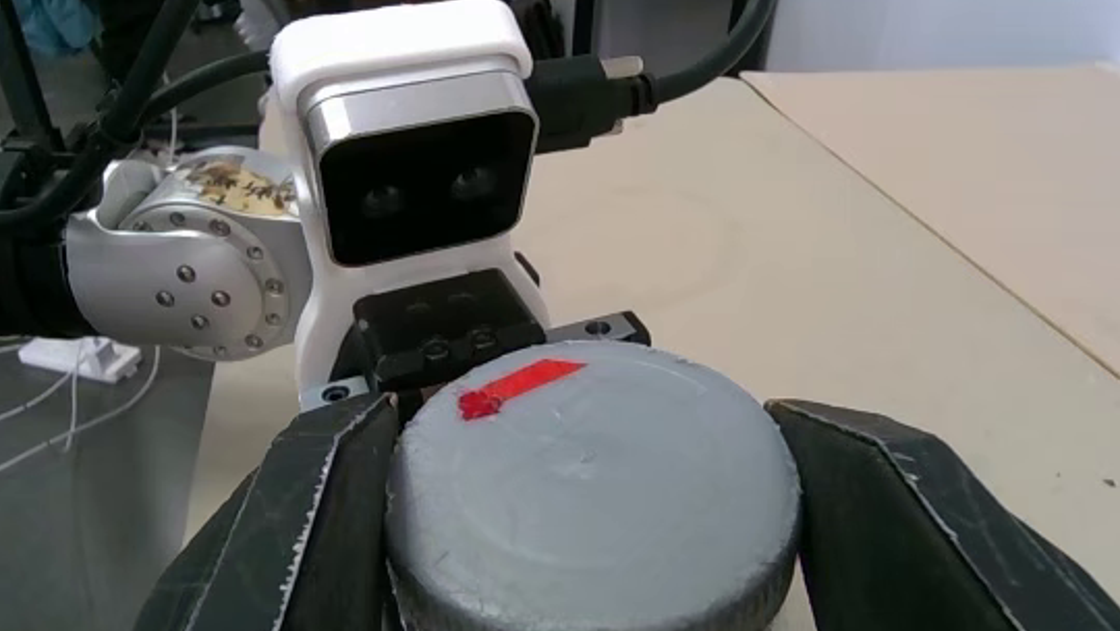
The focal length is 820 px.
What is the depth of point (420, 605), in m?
0.084
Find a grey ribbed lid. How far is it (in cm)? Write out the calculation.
Location: (594, 538)
Opposite edges: (388, 518), (795, 518)
Size in pixels = 795 − 388 = 407 px
True size ≈ 4.3 cm
Depth = focal length × true size ÷ size in pixels = 820 × 4.3 ÷ 407 = 8.7 cm
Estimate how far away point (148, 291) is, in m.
0.239
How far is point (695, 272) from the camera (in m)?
0.423
